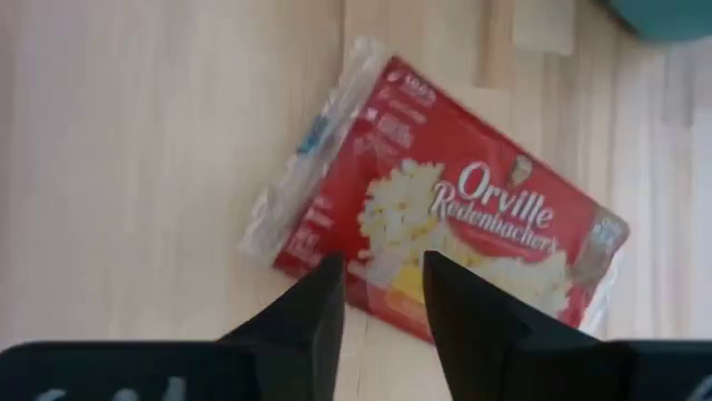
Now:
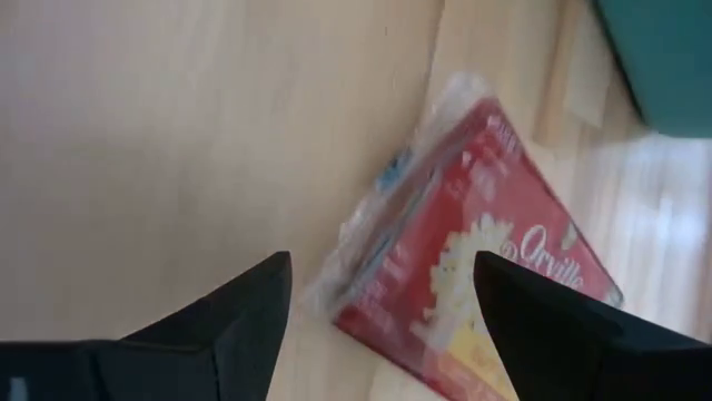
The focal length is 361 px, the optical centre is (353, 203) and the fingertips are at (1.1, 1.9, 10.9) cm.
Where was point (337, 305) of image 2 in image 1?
[272, 252]
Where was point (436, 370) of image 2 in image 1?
[385, 305]
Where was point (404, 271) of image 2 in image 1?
[331, 218]
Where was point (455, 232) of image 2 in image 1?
[376, 181]
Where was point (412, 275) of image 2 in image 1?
[339, 221]
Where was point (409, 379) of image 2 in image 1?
[363, 316]
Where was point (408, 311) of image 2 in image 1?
[343, 253]
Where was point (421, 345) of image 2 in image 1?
[362, 283]
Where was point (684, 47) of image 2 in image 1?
out of view
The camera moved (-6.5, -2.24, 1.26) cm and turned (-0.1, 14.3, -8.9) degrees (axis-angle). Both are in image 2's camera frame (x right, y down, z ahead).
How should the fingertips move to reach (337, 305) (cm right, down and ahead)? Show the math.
Same point in image 1: (272, 252)
Lens distortion: small
Without the rotation = (272, 252) rotated by (0.1, -14.3, 8.9) degrees = (162, 234)
Disparity in x = 162 − 337 = -175 px
Pixels from centre = 162 − 353 = -191 px
Depth = (focal length × move right − pixels from centre × move ahead) ÷ disparity = (361 × (-6.5) − (-191) × 1.26) ÷ (-175) = (-2346.5 − (-240.66)) ÷ (-175) = -2105.84 ÷ (-175) = 12.0 cm
Right of the camera = (x − centre x) × depth ÷ focal length = (337 − 353) × 12.0 ÷ 361 = -0.5 cm
Down from the camera = (y − centre y) × depth ÷ focal length = (305 − 203) × 12.0 ÷ 361 = 3.4 cm
Offset = (right, down, depth) − fingertips = (-0.5, 3.4, 12.0) − (1.1, 1.9, 10.9) = (-1.6, 1.5, 1.1) cm
Would the fingertips close on that exact spot? no
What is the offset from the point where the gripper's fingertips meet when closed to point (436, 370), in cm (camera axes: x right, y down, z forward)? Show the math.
Same point in image 1: (385, 305)
Lens distortion: small
Without the rotation = (385, 305) rotated by (0.1, -14.3, 8.9) degrees = (278, 303)
Disparity in x = 278 − 436 = -158 px
Pixels from centre = 278 − 353 = -75 px
Depth = (focal length × move right − pixels from centre × move ahead) ÷ disparity = (361 × (-6.5) − (-75) × 1.26) ÷ (-158) = (-2346.5 − (-94.5)) ÷ (-158) = -2252 ÷ (-158) = 14.3 cm
Right of the camera = (x − centre x) × depth ÷ focal length = (436 − 353) × 14.3 ÷ 361 = 3.3 cm
Down from the camera = (y − centre y) × depth ÷ focal length = (370 − 203) × 14.3 ÷ 361 = 6.6 cm
Offset = (right, down, depth) − fingertips = (3.3, 6.6, 14.3) − (1.1, 1.9, 10.9) = (2.2, 4.7, 3.4) cm
Would the fingertips close on that exact spot? no
